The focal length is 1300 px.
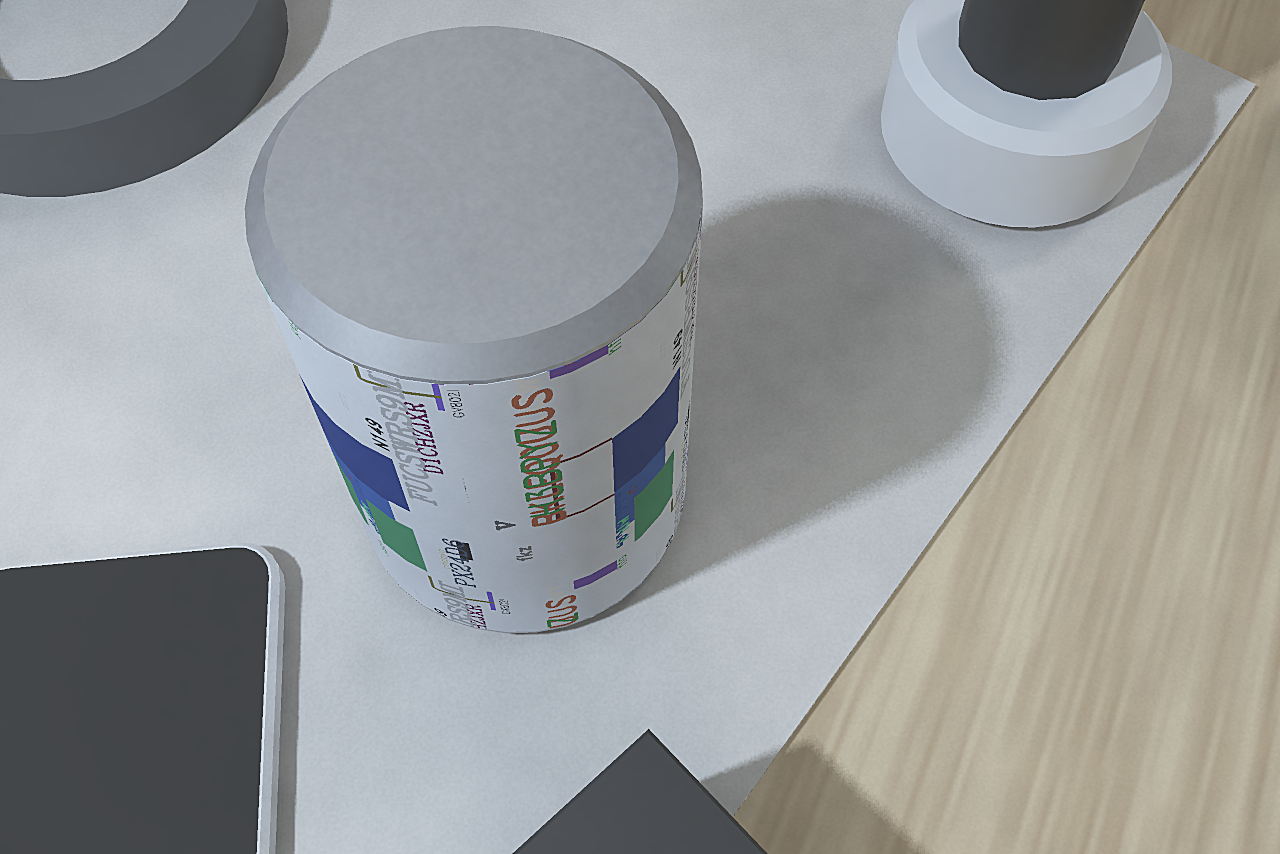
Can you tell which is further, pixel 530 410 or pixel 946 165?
pixel 946 165

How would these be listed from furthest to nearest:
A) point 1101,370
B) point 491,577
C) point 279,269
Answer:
point 1101,370 > point 491,577 > point 279,269

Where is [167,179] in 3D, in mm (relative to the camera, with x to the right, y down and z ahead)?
(-127, -67, 350)

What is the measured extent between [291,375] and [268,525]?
0.134 feet

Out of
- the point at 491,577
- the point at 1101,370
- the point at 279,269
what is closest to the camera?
the point at 279,269

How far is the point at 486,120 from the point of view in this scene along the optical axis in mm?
213

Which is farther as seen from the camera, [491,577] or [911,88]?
[911,88]

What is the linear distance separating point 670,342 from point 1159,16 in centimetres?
24.9

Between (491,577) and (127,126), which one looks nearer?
(491,577)

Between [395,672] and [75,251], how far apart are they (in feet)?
0.486

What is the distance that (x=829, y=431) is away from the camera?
31.0cm

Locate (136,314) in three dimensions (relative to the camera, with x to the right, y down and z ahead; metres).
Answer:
(-0.127, -0.028, 0.328)

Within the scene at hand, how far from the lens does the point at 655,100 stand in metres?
0.216

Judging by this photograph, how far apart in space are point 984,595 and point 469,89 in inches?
6.31

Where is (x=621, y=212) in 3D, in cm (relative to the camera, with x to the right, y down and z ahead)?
(-0.3, -3.4, 20.3)

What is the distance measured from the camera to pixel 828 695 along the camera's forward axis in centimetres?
28.0

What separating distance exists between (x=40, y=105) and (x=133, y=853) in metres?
0.191

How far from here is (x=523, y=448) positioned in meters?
0.211

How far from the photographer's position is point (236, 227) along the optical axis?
1.121 feet

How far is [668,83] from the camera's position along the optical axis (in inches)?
14.46

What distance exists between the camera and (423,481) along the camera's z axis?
0.730 feet

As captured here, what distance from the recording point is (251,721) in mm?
266

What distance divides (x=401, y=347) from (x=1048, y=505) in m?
0.174
